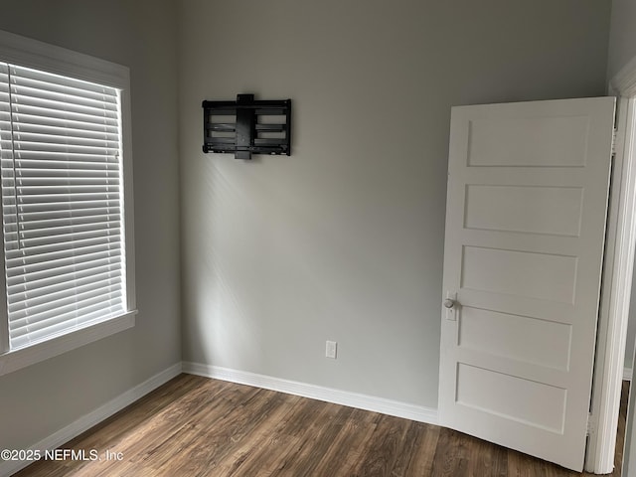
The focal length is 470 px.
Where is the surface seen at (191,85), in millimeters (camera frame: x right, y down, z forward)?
(-950, -1144, 3510)

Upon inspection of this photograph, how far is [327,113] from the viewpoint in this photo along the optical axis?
3.13 m

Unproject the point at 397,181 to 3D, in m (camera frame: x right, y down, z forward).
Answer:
(0.51, -0.37, 3.00)

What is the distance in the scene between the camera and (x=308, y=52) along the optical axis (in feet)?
10.3

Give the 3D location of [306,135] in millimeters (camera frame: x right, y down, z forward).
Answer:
(-78, -706, 3211)

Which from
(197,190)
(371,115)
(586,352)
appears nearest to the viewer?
(586,352)

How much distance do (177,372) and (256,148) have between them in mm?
1878

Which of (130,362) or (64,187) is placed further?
(130,362)

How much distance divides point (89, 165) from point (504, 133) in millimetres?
2409

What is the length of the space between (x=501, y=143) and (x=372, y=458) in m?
1.91

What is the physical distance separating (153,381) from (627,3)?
3.65m

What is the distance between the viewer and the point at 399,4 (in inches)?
113

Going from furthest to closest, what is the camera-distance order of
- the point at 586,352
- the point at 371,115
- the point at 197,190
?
the point at 197,190 → the point at 371,115 → the point at 586,352

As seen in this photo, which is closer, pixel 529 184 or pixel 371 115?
pixel 529 184

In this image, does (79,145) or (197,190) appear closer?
(79,145)

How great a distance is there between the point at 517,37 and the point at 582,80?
1.43 feet

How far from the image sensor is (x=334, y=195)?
3176 millimetres

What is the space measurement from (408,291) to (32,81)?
2.46 meters

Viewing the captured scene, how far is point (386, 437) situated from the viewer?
287 centimetres

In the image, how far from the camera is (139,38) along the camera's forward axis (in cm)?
314

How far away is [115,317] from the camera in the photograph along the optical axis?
3.04 m

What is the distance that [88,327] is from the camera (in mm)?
2828

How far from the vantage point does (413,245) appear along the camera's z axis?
9.86ft
